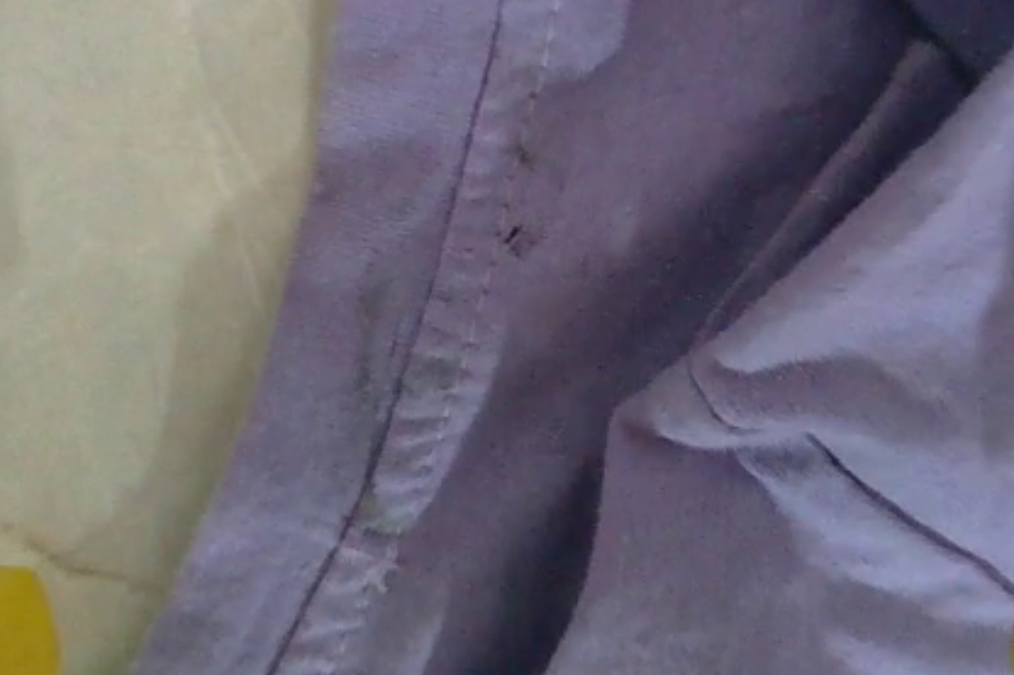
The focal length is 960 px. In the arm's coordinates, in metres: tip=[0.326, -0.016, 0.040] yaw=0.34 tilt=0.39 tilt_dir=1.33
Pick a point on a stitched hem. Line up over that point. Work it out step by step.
Stitched hem: at (430, 327)
Where the gripper would land: (497, 542)
Gap right in the image ≈ -0.007 m
Gap up in the image ≈ 0.026 m
Image right, in the arm's axes = (cos(yaw), sin(yaw)) = (cos(0.34), sin(0.34)) = (0.943, 0.333)
Image up, in the arm's axes = (-sin(yaw), cos(yaw)) = (-0.333, 0.943)
Move = gap right × image right + gap up × image up = -0.007 × (0.943, 0.333) + 0.026 × (-0.333, 0.943) = (-0.015, 0.022) m
Target = tip + move = (0.326, -0.016) + (-0.015, 0.022) = (0.311, 0.006) m
Distance to move = √((-0.015)² + 0.022²) = 0.027 m
Already lined up (within 0.02 m)? 0.027 ≥ 0.02, so no
